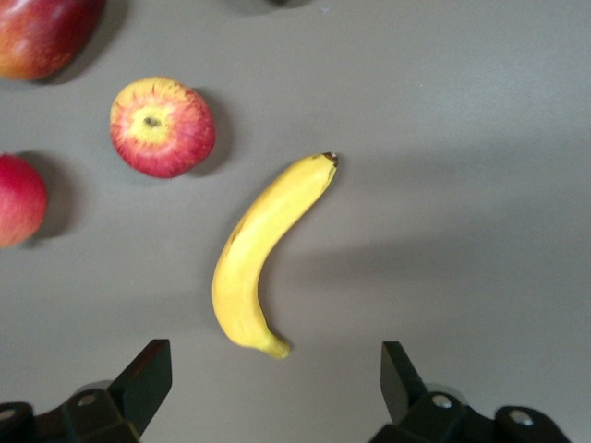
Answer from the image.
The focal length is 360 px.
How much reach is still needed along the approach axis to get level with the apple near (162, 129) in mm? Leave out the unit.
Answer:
99
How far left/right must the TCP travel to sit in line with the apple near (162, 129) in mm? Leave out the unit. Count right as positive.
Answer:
-86
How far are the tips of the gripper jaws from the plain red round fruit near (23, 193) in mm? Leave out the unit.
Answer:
247
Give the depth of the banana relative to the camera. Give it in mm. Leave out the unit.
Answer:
285
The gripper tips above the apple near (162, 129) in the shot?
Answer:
no
